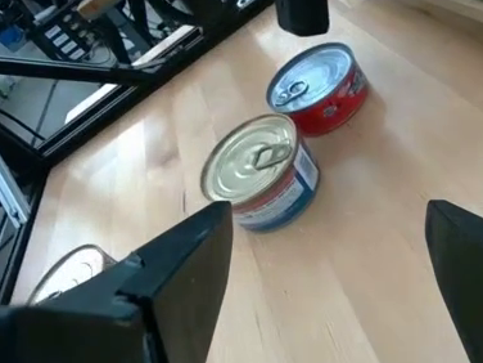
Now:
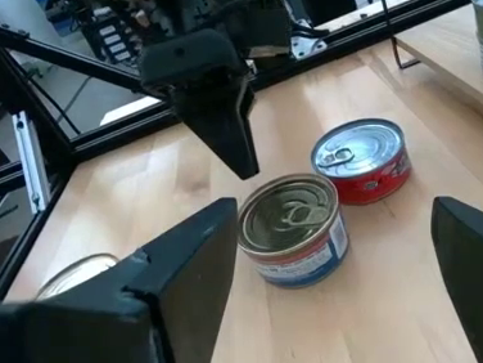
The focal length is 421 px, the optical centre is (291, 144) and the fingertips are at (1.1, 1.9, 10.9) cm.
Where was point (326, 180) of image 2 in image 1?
[285, 117]
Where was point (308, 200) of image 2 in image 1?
[269, 140]
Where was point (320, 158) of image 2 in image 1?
[276, 98]
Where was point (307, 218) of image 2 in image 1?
[271, 158]
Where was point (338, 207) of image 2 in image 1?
[299, 140]
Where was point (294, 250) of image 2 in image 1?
[264, 192]
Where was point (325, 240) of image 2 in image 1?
[292, 175]
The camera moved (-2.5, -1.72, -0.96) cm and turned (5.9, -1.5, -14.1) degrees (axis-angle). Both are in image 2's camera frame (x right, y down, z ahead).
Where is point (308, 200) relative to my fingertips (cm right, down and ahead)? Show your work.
In image 1: (269, 140)
Lens distortion: small
Corrected for the turn = (269, 140) rotated by (-5.9, 1.5, 14.1) degrees = (276, 179)
Disparity in x = 276 - 308 = -32 px
Pixels from centre = 276 - 291 = -15 px
Depth = (focal length · move right - pixels from centre · move ahead) / disparity = (421 · (-2.5) - (-15) · (-0.96)) / (-32) = (-1052.5 - 14.4) / (-32) = -1066.9 / (-32) = 33.3 cm
Right of the camera = (x - centre x) · depth / focal length = (308 - 291) · 33.3 / 421 = 1.3 cm
Down from the camera = (y - centre y) · depth / focal length = (200 - 144) · 33.3 / 421 = 4.4 cm
From the fingertips = (right, down, depth) - fingertips = (1.3, 4.4, 33.3) - (1.1, 1.9, 10.9) = (0.2, 2.5, 22.4) cm
Between the fingers? no
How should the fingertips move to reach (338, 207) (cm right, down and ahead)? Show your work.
In image 1: (299, 140)
Lens distortion: small
Corrected for the turn = (299, 140) rotated by (-5.9, 1.5, 14.1) degrees = (305, 186)
Disparity in x = 305 - 338 = -33 px
Pixels from centre = 305 - 291 = 14 px
Depth = (focal length · move right - pixels from centre · move ahead) / disparity = (421 · (-2.5) - 14 · (-0.96)) / (-33) = (-1052.5 - (-13.44)) / (-33) = -1039.06 / (-33) = 31.5 cm
Right of the camera = (x - centre x) · depth / focal length = (338 - 291) · 31.5 / 421 = 3.5 cm
Down from the camera = (y - centre y) · depth / focal length = (207 - 144) · 31.5 / 421 = 4.7 cm
From the fingertips = (right, down, depth) - fingertips = (3.5, 4.7, 31.5) - (1.1, 1.9, 10.9) = (2.4, 2.8, 20.6) cm
Between the fingers? no
